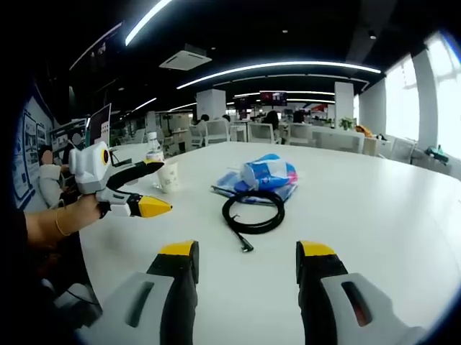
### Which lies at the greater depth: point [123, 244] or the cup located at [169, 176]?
cup located at [169, 176]

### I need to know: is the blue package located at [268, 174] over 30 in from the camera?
nope

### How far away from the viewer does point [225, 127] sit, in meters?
3.273

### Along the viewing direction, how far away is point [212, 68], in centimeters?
368.9

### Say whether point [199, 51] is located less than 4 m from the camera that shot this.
yep

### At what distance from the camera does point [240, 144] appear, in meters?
1.199

